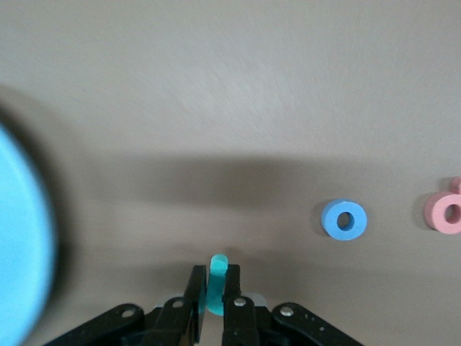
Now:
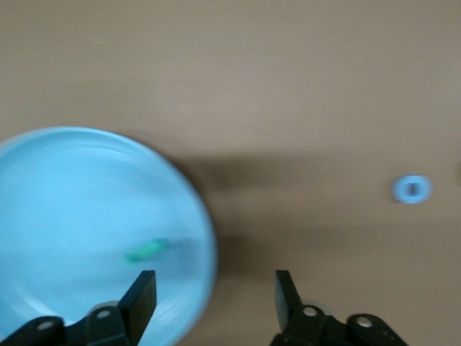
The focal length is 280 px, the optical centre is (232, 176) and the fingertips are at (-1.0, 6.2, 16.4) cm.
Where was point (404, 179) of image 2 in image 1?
[338, 206]
